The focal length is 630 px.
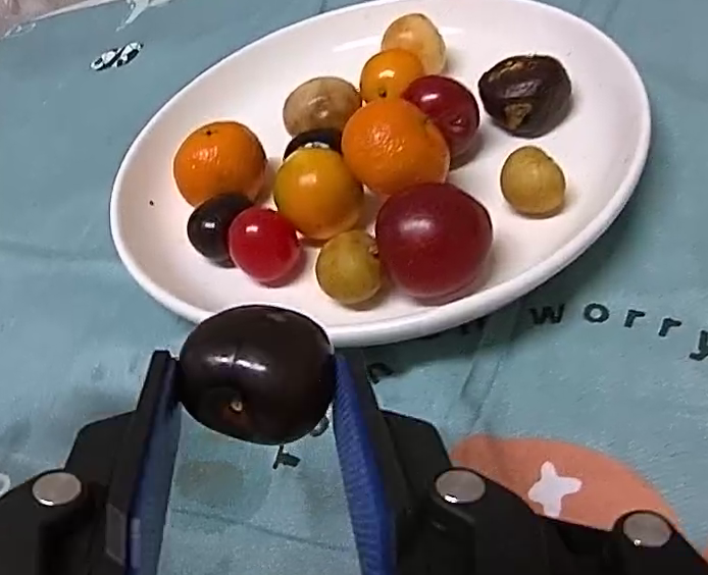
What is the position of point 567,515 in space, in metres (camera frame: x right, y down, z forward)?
(0.065, 0.069, 0.171)

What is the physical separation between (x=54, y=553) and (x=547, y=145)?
0.870 feet

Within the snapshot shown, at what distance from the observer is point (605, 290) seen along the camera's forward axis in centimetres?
22.2

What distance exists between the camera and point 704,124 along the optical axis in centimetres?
25.2

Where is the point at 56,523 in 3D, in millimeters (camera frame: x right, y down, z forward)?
(-36, 31, 69)

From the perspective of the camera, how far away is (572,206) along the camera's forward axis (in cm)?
24.4

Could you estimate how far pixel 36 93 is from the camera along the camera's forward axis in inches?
19.38

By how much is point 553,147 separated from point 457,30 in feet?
0.367

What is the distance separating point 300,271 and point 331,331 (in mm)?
67

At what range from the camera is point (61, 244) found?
1.078 ft

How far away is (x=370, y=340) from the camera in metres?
0.204

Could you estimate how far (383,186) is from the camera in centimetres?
24.0

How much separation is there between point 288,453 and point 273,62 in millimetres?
248

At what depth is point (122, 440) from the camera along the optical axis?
0.288 feet

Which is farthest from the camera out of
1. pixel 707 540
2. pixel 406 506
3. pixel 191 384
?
pixel 707 540

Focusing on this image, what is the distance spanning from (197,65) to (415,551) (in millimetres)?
427

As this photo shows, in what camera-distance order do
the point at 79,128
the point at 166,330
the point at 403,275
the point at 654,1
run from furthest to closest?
the point at 79,128 > the point at 654,1 > the point at 166,330 > the point at 403,275

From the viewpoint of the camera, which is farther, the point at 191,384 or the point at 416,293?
the point at 416,293

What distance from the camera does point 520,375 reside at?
8.25 inches

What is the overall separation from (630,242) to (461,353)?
0.082 m

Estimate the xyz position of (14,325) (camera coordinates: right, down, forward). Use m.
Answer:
(-0.174, 0.024, 0.291)

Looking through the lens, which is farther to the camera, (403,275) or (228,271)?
(228,271)
